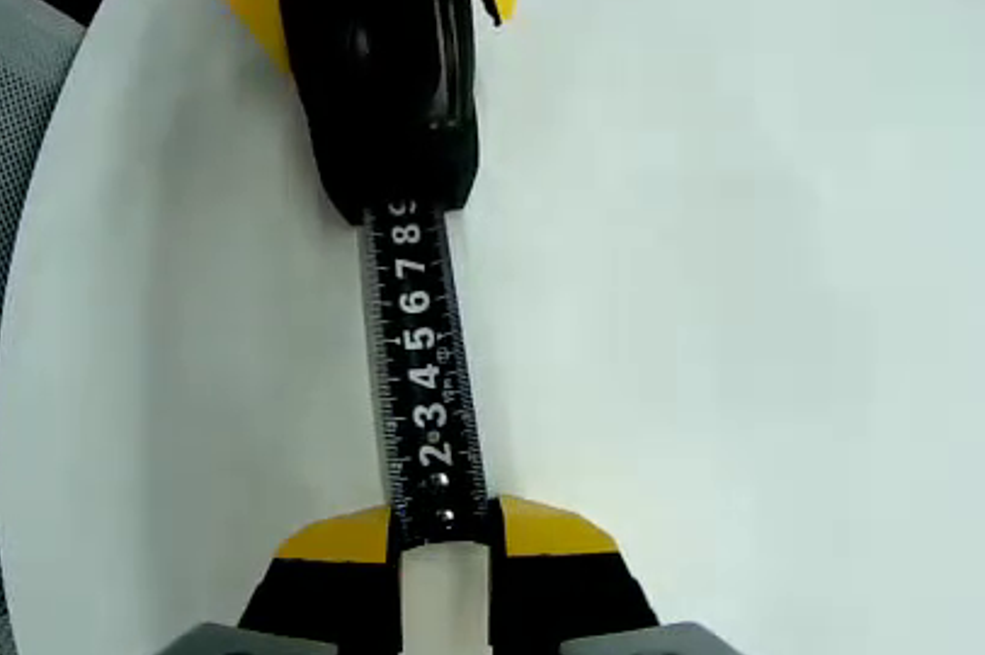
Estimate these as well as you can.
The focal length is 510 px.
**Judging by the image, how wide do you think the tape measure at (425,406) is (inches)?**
Something like 0.9 inches.

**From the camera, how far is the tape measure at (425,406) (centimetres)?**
About 12.4 centimetres.

